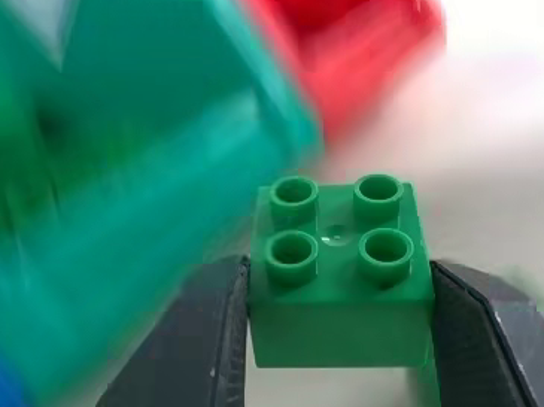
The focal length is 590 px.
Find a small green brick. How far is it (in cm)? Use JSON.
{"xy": [343, 288], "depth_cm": 10.1}
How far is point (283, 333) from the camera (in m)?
0.106
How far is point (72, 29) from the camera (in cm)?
24.3
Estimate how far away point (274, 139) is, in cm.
19.4
